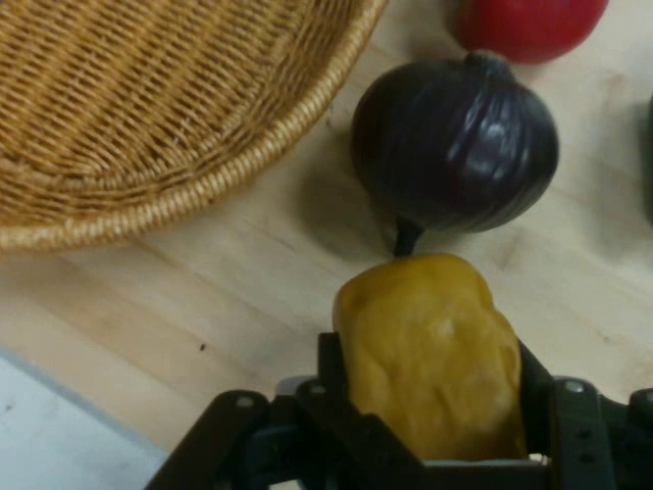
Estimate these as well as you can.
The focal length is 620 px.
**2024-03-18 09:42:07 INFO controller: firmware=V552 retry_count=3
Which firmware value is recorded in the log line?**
The firmware value is V552.

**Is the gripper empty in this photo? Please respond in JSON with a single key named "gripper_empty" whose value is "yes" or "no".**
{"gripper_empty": "no"}

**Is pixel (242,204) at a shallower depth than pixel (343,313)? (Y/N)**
N

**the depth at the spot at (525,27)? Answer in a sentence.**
Along the camera's viewing axis, the spot at (525,27) is 10.7 inches out.

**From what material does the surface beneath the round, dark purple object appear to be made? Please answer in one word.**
Wood

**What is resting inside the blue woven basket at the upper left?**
The basket is tan, and its visible part is empty.

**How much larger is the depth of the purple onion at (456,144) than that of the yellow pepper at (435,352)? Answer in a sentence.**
The difference in camera distance, the purple onion at (456,144) minus the yellow pepper at (435,352), is 2.7 inches.

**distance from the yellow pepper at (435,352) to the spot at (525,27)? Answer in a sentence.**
The distance from the yellow pepper at (435,352) to the spot at (525,27) is 7.1 inches.

